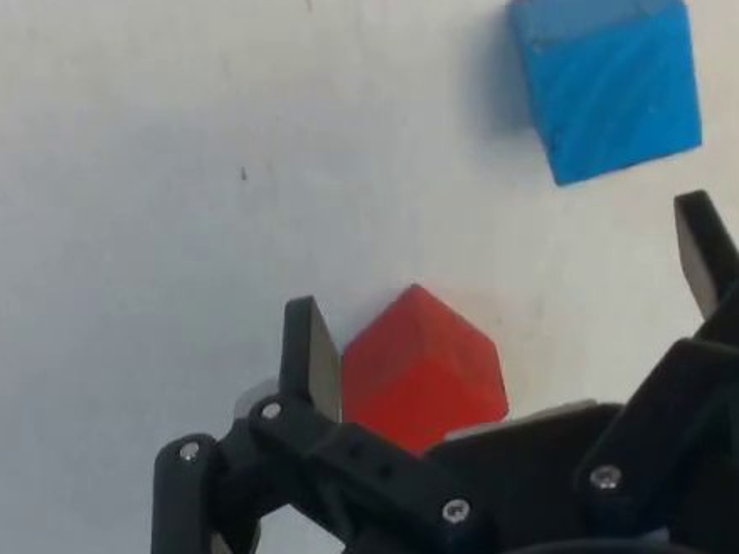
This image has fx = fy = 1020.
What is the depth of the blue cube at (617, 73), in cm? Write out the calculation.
Real size ≈ 5.1 cm
Edge pixels: (527, 93), (693, 57)
Size in pixels = √((693 − 527)² + (93 − 57)²) = 170 px
Distance from the camera = focal length × real size / size in pixels = 1020 × 5.1 / 170 = 30.6 cm
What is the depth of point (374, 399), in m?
0.41
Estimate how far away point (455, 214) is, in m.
0.41
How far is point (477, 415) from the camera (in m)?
0.41
